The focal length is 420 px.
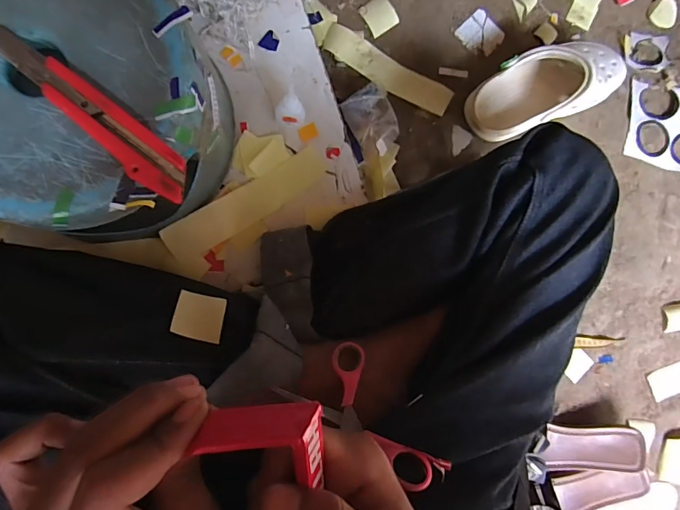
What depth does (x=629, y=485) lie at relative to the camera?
1.987ft

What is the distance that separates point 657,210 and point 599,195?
13.52 inches

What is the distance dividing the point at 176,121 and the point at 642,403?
735 millimetres

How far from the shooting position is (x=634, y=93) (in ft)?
2.198

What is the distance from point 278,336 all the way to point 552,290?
0.251 meters

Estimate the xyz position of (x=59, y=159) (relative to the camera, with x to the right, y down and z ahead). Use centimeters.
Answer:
(-20.6, -7.0, 30.0)

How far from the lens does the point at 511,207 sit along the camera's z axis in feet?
1.298

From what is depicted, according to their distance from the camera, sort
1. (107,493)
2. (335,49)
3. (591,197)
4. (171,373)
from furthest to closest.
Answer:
(335,49) > (591,197) > (171,373) > (107,493)

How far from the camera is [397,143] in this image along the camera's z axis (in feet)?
2.007

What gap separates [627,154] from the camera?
641mm

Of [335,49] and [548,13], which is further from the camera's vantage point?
[548,13]

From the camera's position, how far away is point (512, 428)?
0.376 m

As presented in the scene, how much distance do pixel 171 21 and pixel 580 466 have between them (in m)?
0.724

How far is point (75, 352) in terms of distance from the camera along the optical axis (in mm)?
328

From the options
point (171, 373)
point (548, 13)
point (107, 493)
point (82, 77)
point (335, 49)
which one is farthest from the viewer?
point (548, 13)

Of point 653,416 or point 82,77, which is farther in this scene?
point 653,416

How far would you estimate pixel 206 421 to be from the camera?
0.580 feet

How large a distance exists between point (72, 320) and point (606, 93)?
726mm

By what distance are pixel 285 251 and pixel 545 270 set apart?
0.252 metres

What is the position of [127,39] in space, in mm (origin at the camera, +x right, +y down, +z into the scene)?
(-159, -161, 307)

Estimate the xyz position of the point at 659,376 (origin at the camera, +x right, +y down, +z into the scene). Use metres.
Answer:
(0.481, 0.183, 0.651)

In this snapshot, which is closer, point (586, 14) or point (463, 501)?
point (463, 501)

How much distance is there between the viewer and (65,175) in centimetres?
29.9
